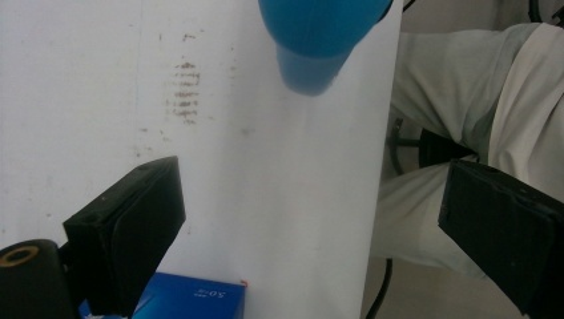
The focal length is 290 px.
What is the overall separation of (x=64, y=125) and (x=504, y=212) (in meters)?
0.442

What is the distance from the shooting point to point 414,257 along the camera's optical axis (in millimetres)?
481

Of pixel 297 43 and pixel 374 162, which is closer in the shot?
pixel 297 43

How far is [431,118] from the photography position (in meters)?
0.485

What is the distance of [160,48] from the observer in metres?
0.343

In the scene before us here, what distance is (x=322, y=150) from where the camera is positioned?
1.113 ft

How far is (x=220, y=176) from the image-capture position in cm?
35.0

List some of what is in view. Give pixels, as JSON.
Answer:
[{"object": "bottle", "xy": [319, 33]}]

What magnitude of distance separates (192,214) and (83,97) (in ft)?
0.652

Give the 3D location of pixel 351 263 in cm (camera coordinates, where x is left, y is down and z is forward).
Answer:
(-8.4, 12.6, 34.8)

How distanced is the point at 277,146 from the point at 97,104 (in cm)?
22.9

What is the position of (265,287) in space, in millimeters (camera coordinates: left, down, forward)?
(21, 159, 358)

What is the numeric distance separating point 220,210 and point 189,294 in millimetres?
100

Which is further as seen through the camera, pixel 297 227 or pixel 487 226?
pixel 297 227

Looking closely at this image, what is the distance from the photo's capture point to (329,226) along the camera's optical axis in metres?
0.346

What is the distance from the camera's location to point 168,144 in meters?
0.352

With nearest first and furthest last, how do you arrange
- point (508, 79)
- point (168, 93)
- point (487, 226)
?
point (487, 226), point (168, 93), point (508, 79)

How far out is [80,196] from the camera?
367 mm
